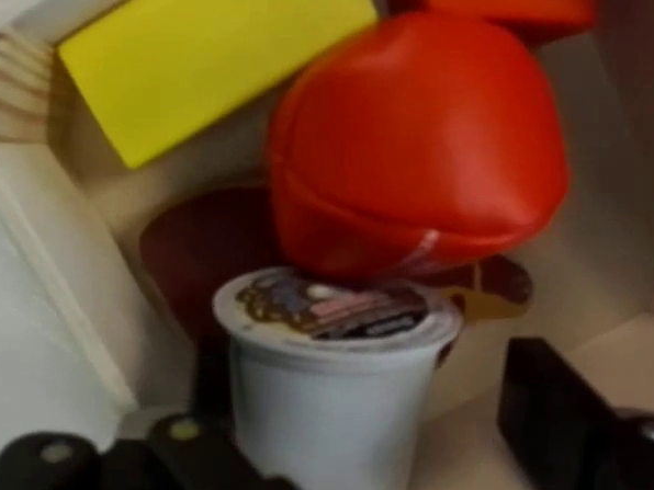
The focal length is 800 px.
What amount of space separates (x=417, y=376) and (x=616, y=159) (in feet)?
0.286

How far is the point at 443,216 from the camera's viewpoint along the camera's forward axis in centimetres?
14.6

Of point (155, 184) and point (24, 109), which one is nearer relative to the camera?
point (24, 109)

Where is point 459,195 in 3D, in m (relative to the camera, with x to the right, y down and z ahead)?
(0.023, -0.008, 0.146)

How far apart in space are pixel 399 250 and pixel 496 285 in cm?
5.2

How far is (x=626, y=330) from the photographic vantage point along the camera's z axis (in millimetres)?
207

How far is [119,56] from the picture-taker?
161mm

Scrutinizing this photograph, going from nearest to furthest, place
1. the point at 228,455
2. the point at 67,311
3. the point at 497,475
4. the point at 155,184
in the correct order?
the point at 228,455
the point at 67,311
the point at 497,475
the point at 155,184

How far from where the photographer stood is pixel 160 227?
7.27 inches

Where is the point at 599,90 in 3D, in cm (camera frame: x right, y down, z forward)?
(6.3, -3.6, 20.2)

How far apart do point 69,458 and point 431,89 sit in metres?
0.088

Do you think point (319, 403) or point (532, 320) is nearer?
point (319, 403)

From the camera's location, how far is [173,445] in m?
0.115

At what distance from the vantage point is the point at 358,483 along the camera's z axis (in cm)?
15.3

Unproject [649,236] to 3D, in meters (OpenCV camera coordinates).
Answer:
(0.076, -0.002, 0.207)

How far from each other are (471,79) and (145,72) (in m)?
0.063

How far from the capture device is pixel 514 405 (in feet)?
0.543

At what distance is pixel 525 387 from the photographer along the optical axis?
15.9 centimetres

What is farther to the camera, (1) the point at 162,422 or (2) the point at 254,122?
(2) the point at 254,122

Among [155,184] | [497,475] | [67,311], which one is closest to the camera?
[67,311]

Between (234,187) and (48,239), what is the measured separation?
5.4cm

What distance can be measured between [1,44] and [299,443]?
93 millimetres

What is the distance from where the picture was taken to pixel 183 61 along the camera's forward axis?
0.162 m
